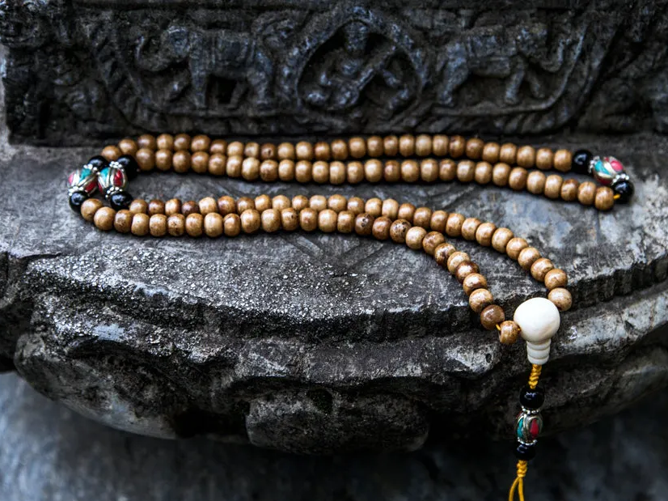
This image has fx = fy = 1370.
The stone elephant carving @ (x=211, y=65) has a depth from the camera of 25 inches.
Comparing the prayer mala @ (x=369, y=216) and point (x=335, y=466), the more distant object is point (x=335, y=466).
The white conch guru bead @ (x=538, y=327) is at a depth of 23 inches.
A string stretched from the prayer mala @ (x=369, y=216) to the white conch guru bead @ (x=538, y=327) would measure 4 inches.
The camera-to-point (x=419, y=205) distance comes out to 25 inches.
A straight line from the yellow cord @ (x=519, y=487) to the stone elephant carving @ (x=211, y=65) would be 10 inches long.
